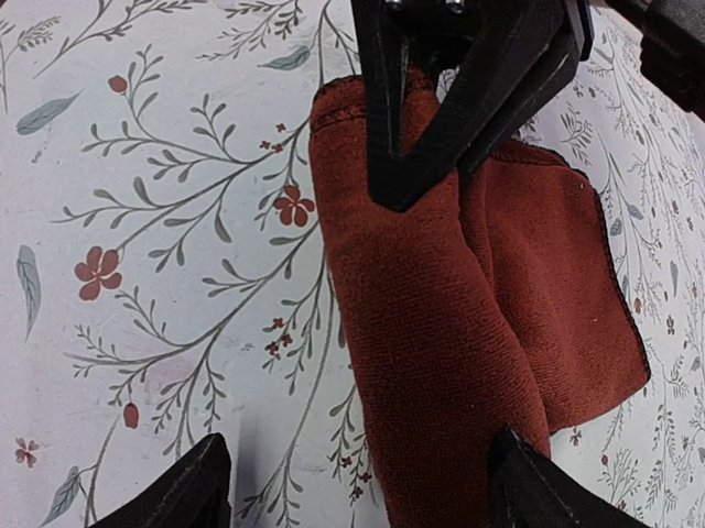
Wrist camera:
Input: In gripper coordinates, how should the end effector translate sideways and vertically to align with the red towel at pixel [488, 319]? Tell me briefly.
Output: It's 3.6 centimeters to the right and 3.0 centimeters up.
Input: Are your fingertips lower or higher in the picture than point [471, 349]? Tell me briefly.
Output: The fingertips are lower in the picture.
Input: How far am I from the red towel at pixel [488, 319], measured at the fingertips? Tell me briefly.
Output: About 5.2 centimeters.
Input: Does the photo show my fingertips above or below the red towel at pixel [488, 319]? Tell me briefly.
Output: In the photo, the fingertips are below the red towel at pixel [488, 319].
